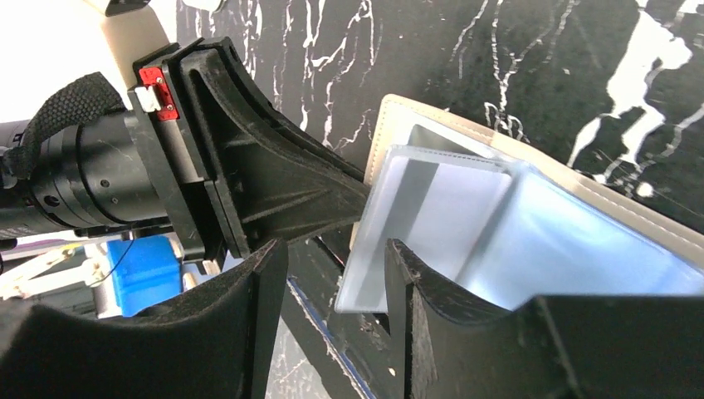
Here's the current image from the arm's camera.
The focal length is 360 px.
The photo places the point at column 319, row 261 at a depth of twelve inches.
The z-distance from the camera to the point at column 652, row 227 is five inches.
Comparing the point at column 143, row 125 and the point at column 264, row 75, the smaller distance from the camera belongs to the point at column 143, row 125.
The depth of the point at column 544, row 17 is five inches.
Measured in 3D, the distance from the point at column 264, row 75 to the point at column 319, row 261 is seven inches.
